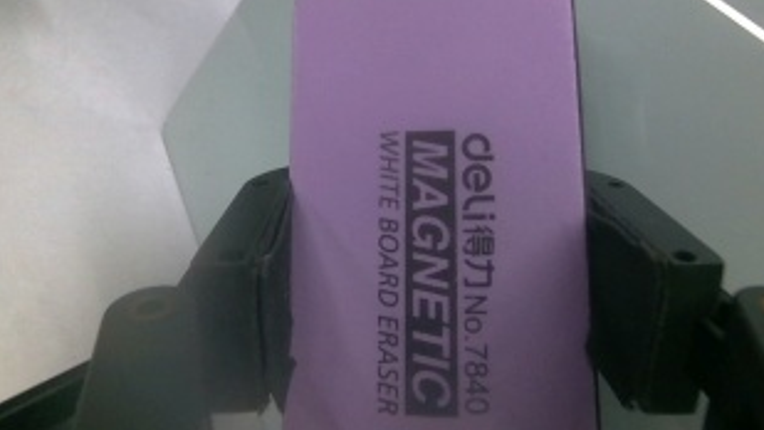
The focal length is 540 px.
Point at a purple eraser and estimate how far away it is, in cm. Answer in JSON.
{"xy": [443, 379], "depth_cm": 7.4}
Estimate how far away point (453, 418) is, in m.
0.073
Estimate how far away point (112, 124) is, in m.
0.218
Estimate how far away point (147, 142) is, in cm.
21.8
